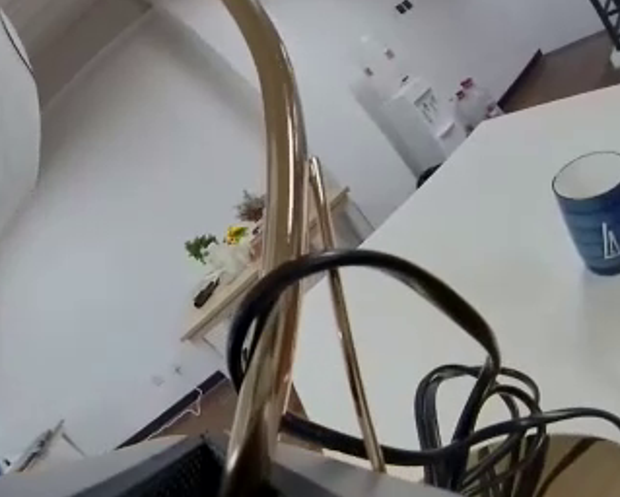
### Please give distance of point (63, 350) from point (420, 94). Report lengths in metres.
3.55

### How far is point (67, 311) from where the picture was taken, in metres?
1.77

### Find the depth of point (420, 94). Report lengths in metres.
2.19

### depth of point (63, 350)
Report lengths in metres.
1.77

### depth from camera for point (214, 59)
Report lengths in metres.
1.99

